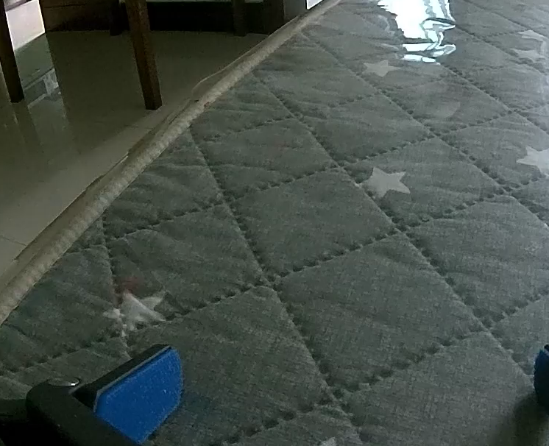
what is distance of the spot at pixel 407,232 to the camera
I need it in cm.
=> 19.2 cm
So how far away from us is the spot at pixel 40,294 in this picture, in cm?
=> 18.5 cm
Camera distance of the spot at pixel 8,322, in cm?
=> 17.5 cm
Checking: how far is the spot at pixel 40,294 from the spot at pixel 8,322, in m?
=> 0.016 m
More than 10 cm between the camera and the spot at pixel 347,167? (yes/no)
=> Yes
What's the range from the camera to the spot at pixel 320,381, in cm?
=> 14.7 cm
